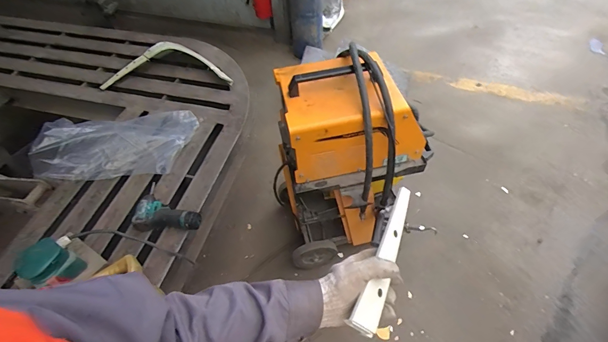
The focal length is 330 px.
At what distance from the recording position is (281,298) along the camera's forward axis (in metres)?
0.430

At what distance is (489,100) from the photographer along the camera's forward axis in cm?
212.9

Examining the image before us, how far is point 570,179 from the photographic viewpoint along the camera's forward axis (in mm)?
1703

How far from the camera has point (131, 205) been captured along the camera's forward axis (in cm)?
110.0

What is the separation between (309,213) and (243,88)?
0.599 meters

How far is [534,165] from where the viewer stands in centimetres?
178.3

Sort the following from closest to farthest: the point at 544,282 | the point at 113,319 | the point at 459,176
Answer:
the point at 113,319
the point at 544,282
the point at 459,176

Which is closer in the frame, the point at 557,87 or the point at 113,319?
the point at 113,319

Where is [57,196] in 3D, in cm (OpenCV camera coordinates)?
(-88.7, 9.1, 119.6)

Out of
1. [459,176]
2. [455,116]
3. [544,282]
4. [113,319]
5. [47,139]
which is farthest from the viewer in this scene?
[455,116]

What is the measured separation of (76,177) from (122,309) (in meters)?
1.028

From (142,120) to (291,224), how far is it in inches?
30.96

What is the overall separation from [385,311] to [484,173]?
154.6 cm

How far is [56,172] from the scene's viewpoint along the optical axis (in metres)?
1.131

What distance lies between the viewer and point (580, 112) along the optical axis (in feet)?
6.544

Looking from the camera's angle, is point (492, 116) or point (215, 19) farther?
point (215, 19)

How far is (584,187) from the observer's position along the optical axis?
65.25 inches

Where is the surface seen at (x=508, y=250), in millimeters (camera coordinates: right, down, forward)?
(927, 361, 1507)

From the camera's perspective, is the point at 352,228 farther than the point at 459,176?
No

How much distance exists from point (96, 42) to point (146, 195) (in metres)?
1.052

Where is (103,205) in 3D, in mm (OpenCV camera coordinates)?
(-680, 116, 1126)

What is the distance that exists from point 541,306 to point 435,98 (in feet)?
4.147

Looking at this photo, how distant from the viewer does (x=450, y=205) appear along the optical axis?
1663 mm
